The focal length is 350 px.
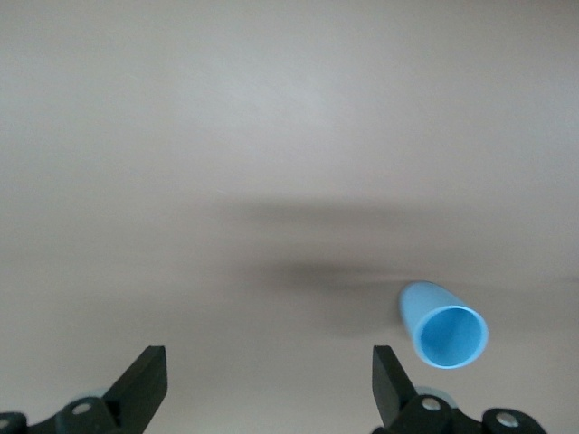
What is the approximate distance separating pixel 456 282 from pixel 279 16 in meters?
0.412

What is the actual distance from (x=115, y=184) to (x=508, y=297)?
0.558 m

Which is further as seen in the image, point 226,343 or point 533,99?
point 226,343

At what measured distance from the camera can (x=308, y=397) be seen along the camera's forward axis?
532 millimetres

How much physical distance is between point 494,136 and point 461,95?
6.7 cm

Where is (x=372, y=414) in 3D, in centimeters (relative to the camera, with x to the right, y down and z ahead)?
(12.4, 30.0, 53.9)

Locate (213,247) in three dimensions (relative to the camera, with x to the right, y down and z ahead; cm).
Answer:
(-10.7, 3.6, 47.5)

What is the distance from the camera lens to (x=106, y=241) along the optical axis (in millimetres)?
475

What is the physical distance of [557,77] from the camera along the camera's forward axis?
41.7 centimetres

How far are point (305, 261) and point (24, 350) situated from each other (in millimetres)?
440

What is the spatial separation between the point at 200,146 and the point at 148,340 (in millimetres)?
294

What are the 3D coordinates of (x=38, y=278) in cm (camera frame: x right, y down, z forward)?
(-35.7, 8.0, 48.9)

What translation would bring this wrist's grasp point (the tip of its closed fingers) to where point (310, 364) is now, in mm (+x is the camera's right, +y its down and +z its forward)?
(38, 151, 354)

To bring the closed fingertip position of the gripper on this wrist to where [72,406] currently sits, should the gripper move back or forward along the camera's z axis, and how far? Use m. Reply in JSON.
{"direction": "back", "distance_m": 0.061}

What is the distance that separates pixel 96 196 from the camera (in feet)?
1.508

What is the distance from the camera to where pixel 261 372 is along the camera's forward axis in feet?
1.714

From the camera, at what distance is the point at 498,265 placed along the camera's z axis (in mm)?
477

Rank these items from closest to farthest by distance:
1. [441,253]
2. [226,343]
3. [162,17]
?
1. [162,17]
2. [441,253]
3. [226,343]

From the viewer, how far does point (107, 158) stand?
447 mm

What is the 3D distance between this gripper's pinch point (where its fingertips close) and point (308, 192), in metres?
0.309

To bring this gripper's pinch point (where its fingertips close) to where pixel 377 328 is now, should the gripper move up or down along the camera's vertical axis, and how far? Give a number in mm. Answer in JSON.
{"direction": "down", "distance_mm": 93}

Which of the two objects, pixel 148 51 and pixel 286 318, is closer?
pixel 148 51

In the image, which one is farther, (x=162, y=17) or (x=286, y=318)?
(x=286, y=318)

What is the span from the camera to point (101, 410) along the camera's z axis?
103 millimetres

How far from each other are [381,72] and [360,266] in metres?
0.248

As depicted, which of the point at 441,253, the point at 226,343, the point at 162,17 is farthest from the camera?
the point at 226,343

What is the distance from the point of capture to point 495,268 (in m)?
0.478
